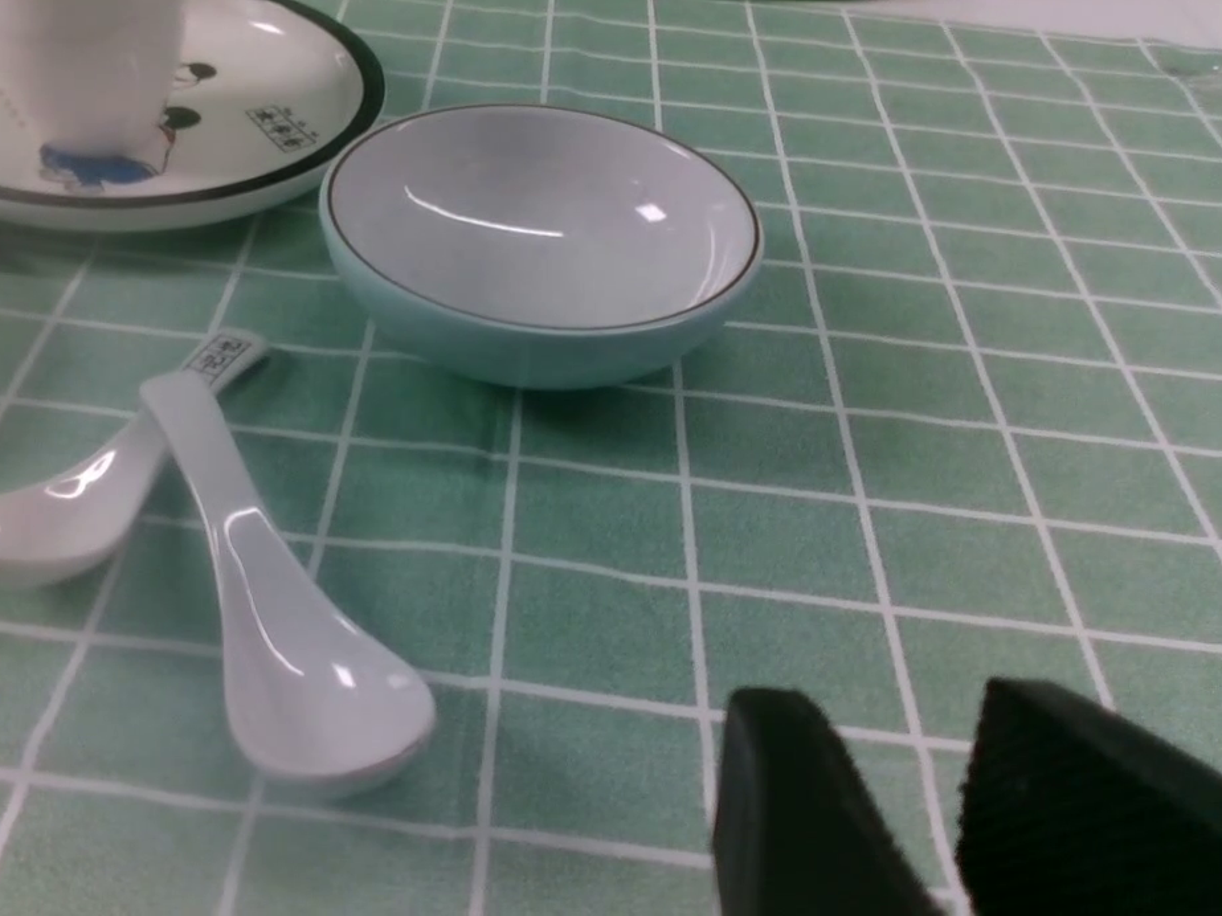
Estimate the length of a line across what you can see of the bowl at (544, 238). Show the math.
Actual span ~ 12.3 cm
Edge pixels: (327, 246), (761, 246)
Apparent span = 761 - 327 = 434 px
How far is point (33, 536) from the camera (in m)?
0.277
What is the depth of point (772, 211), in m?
0.447
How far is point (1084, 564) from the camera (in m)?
0.321
